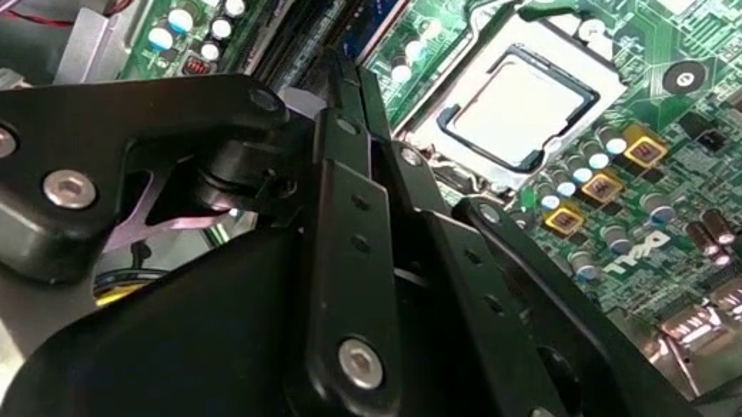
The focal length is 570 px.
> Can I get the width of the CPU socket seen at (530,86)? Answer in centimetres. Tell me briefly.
About 5.6 cm.
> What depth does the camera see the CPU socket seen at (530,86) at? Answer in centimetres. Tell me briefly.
Its depth is about 17.8 cm.
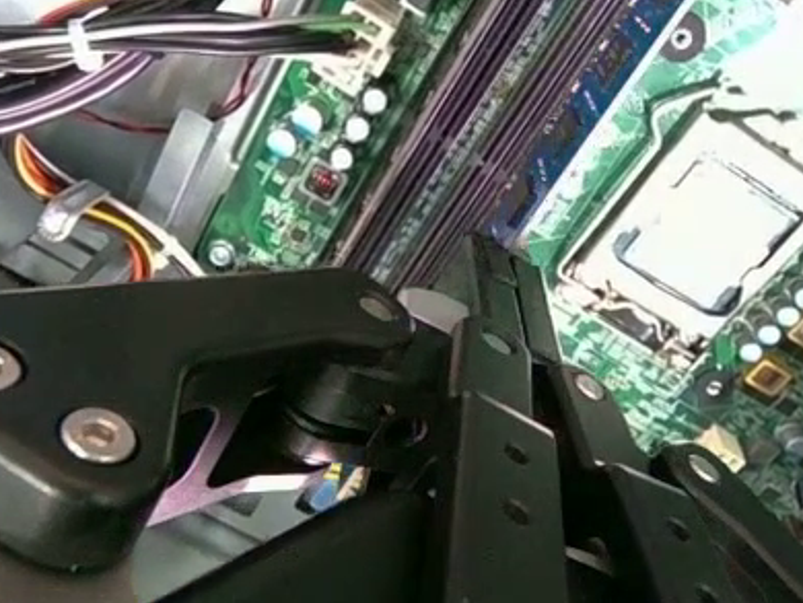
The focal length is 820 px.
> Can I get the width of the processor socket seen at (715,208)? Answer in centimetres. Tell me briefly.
About 6.4 cm.
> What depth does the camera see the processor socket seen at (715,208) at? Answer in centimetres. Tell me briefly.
Its depth is about 21.6 cm.
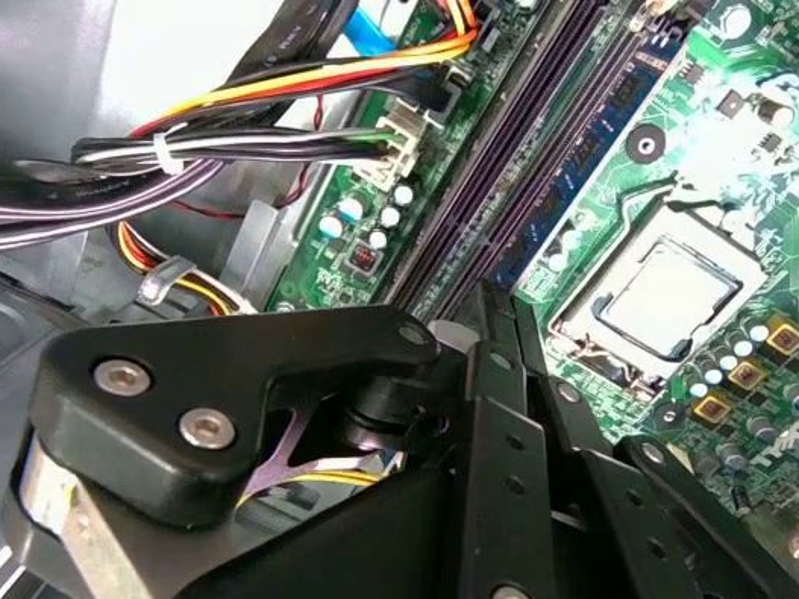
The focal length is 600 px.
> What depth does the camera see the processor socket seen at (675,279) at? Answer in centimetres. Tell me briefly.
Its depth is about 20.2 cm.
